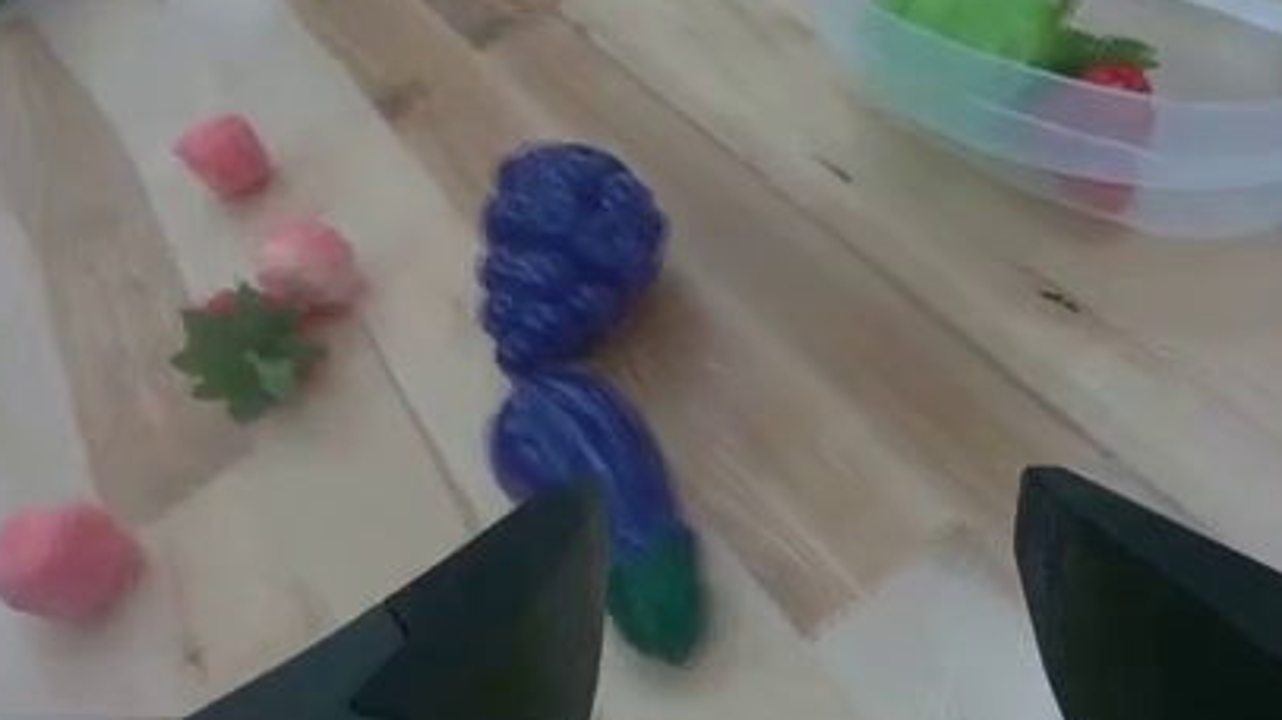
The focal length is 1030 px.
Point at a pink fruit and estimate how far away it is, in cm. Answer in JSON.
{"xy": [219, 150], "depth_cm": 35.8}
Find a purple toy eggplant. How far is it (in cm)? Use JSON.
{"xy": [569, 434], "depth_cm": 23.2}
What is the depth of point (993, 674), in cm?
20.6
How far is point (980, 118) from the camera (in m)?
0.241
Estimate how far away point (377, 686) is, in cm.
6.2
